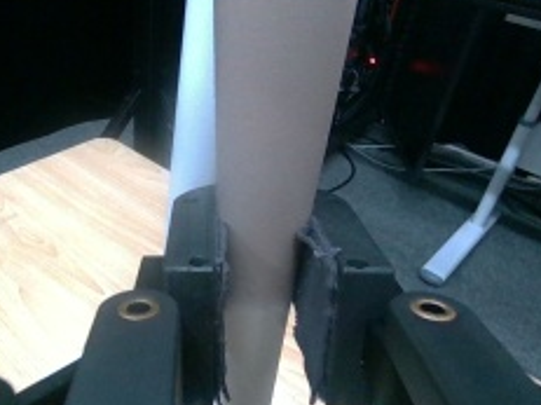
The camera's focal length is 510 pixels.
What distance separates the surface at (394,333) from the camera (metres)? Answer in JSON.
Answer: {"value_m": 0.072}
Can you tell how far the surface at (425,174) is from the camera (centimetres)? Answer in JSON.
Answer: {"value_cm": 208.0}
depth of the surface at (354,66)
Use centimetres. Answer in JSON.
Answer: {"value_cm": 202.1}
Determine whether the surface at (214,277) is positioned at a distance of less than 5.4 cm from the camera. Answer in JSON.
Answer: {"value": false}
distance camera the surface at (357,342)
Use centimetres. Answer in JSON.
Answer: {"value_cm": 8.0}
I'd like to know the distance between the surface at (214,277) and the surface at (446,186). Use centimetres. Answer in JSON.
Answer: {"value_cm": 207.2}
